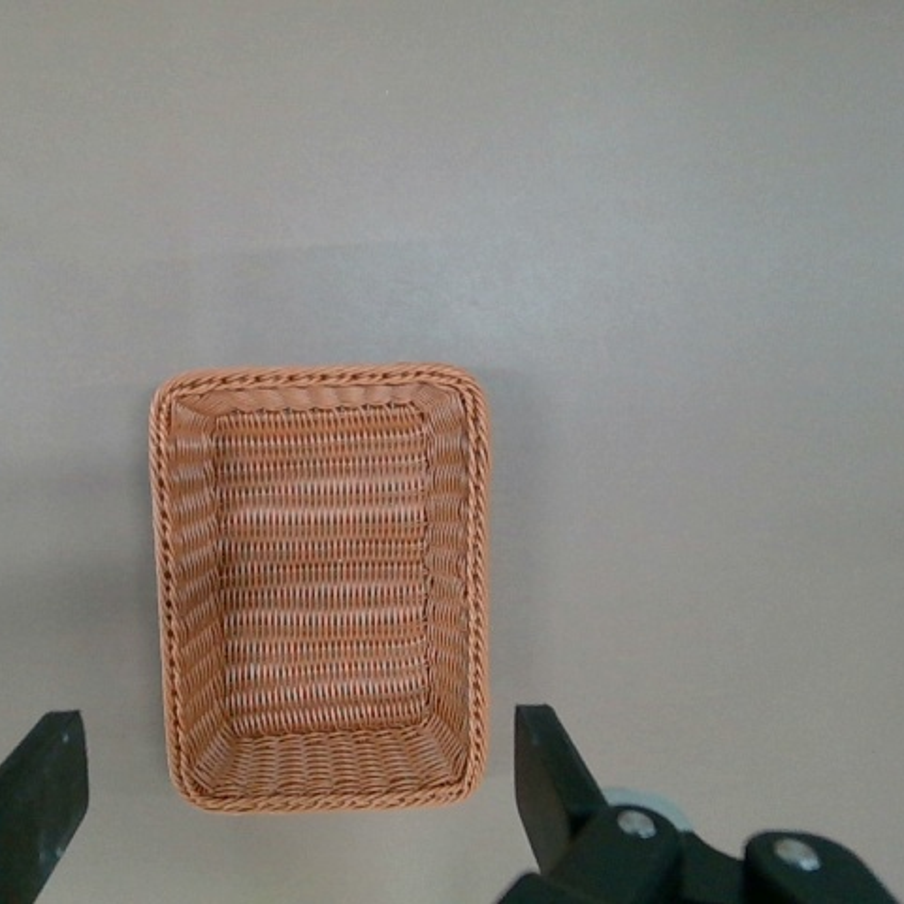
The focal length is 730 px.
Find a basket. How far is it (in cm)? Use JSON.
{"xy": [321, 490], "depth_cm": 57.8}
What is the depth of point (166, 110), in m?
0.544
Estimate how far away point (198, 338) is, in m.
0.565
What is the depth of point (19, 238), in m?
0.555
